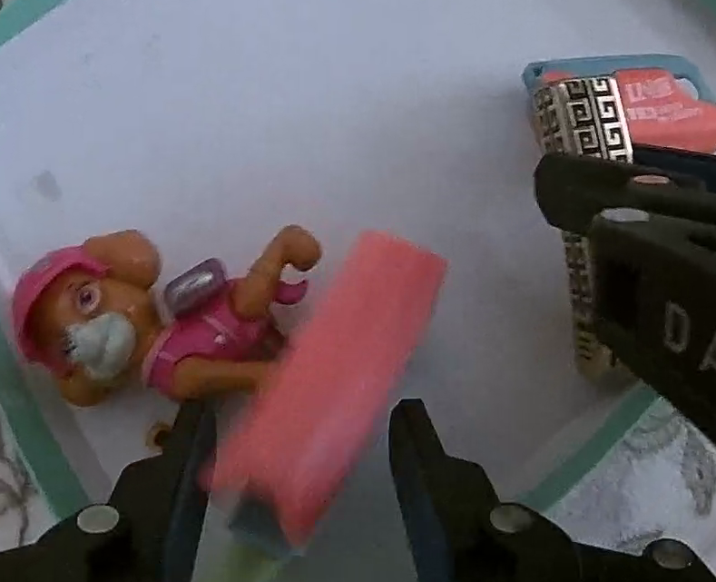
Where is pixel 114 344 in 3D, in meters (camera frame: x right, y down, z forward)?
(-0.056, 0.013, 0.121)

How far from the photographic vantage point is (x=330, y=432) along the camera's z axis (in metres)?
0.109

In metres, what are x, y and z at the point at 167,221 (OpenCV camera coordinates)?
(-0.058, -0.021, 0.162)

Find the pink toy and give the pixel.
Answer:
(337,375)

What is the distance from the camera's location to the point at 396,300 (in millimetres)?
121

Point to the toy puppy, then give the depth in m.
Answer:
(137, 320), 0.126 m

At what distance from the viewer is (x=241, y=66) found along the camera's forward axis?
17.7 centimetres

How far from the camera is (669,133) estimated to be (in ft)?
0.489

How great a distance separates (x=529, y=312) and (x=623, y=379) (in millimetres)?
35

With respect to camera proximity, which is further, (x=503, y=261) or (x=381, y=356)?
(x=503, y=261)

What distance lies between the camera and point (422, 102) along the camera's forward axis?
174mm

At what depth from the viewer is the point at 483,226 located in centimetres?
16.2

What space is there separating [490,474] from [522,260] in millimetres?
62

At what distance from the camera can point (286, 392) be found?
11.2 cm

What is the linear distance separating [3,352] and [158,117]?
0.301 feet

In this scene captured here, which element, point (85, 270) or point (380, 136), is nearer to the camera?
point (85, 270)

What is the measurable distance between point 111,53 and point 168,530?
173mm

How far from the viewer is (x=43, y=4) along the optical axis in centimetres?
16.4

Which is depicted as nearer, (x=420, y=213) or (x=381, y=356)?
(x=381, y=356)
